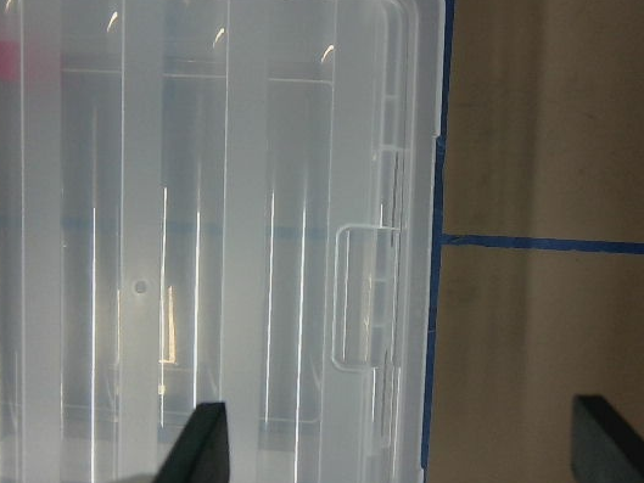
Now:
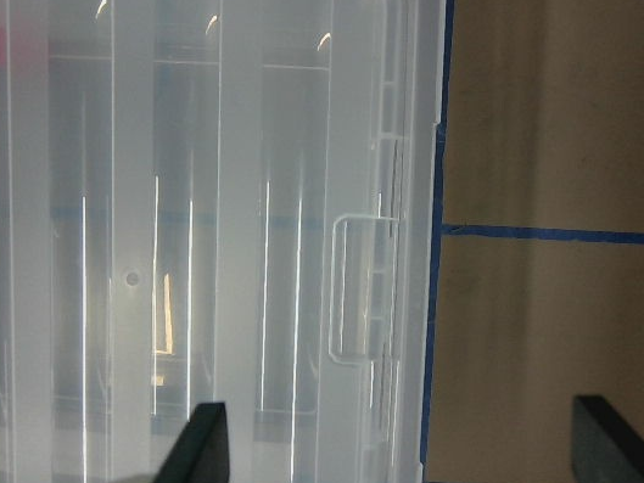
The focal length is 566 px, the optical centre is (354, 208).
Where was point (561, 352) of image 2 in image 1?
[561, 360]
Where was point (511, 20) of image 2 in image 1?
[510, 35]
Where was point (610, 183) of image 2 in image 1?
[607, 193]
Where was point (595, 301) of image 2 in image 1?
[594, 309]
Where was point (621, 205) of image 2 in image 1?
[618, 215]
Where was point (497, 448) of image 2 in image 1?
[498, 455]
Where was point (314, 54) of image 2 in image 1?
[318, 67]
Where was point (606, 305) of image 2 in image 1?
[605, 314]
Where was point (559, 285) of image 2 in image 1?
[558, 294]
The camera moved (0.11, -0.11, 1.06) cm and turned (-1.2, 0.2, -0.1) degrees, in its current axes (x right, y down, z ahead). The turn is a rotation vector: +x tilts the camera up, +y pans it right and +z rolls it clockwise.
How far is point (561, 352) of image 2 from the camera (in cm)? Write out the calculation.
In image 1: (561, 360)
Lens distortion: small
Without the rotation = (561, 360) rotated by (1.2, -0.2, 0.1) degrees = (557, 348)
Shift in x = 557 - 561 = -4 px, too small to triangulate
Depth ≈ 49.6 cm
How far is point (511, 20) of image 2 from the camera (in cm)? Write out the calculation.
In image 1: (510, 35)
Lens distortion: small
Without the rotation = (510, 35) rotated by (1.2, -0.2, 0.1) degrees = (509, 22)
Shift in x = 509 - 511 = -2 px, too small to triangulate
Depth ≈ 47.1 cm
